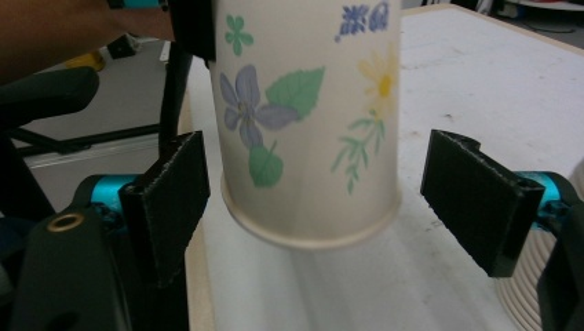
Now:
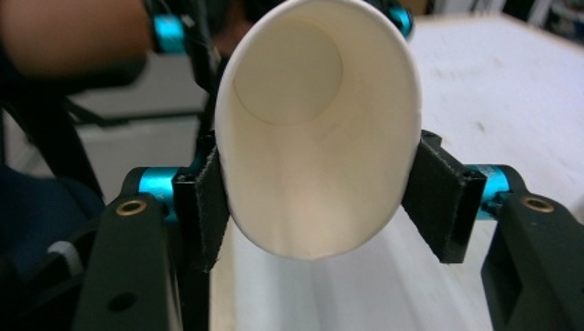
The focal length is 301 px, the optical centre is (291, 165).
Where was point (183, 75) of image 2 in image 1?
[144, 88]
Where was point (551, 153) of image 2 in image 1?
[519, 137]
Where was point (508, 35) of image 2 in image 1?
[462, 21]
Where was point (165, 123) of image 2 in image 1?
[130, 140]
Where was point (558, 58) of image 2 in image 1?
[511, 41]
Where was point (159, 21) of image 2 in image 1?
moved
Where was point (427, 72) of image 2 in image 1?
hidden
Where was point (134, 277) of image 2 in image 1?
on the gripper
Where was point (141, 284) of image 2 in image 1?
on the gripper
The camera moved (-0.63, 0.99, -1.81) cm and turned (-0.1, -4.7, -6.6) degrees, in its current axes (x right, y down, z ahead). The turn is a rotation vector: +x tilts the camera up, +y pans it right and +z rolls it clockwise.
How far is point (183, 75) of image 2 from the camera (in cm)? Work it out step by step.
Match in image 1: (144, 88)
Lens distortion: small
Without the rotation = (144, 88) rotated by (0.1, 4.7, 6.6) degrees = (183, 76)
Parallax in y = 76 - 75 = 1 px, too small to triangulate
Depth: about 224.2 cm
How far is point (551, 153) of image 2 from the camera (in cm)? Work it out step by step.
Match in image 1: (519, 137)
Lens distortion: small
Without the rotation = (519, 137) rotated by (0.1, 4.7, 6.6) degrees = (562, 164)
Parallax in x = 562 - 551 = 11 px
Pixels from centre = 562 - 291 = 271 px
Depth = (focal length * move right - pixels from centre * move ahead) / parallax = (301 * (-0.63) - 271 * (-1.81)) / 11 = (-189.63 - (-490.51)) / 11 = 300.88 / 11 = 27.4 cm
